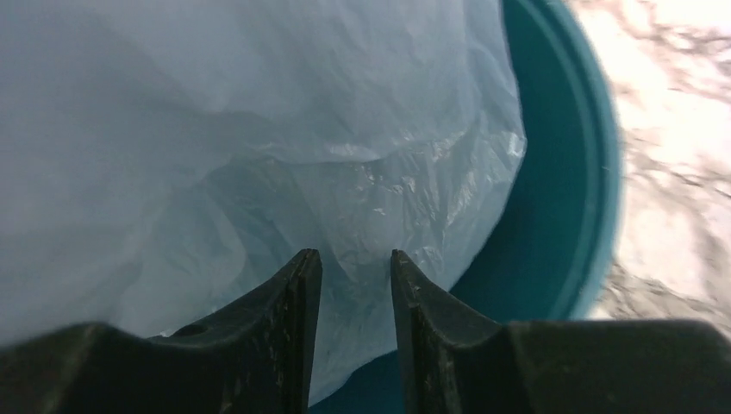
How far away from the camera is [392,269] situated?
131 mm

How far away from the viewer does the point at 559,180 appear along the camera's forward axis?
16.9 centimetres

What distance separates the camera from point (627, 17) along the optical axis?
0.416 meters

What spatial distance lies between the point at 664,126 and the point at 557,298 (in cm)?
37.7

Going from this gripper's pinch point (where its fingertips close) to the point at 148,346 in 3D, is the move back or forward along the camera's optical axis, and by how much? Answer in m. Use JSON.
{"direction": "back", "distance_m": 0.110}

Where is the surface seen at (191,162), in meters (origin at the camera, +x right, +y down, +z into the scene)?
(-0.078, -0.021, 0.166)

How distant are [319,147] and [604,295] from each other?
383mm

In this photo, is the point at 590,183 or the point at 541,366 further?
the point at 590,183

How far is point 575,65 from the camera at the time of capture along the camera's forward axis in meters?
0.152

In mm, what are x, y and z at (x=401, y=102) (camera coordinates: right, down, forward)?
(14, -45, 158)

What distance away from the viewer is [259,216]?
16.6cm

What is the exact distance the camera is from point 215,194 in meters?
0.168

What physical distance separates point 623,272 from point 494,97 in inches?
13.44

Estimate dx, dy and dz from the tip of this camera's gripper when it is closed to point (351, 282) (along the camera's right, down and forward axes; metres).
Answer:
(-0.002, 0.012, 0.007)

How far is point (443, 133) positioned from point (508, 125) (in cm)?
3.1

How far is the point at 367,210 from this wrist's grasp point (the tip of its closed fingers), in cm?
2.0

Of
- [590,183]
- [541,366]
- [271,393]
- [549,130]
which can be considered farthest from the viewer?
[549,130]

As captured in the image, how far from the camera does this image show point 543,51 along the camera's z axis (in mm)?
163

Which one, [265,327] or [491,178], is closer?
[265,327]

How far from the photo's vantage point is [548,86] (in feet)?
0.550

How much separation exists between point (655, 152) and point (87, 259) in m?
0.507

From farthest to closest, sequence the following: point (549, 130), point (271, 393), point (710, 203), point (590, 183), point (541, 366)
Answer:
point (710, 203), point (549, 130), point (590, 183), point (271, 393), point (541, 366)

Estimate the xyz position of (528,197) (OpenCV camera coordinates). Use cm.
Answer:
(8.1, -0.6, 18.8)

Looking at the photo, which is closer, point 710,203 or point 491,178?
point 491,178

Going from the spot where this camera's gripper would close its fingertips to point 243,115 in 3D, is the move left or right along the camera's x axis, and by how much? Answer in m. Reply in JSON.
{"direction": "left", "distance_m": 0.048}

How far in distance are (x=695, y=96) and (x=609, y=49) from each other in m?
0.104

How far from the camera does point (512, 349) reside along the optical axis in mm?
32
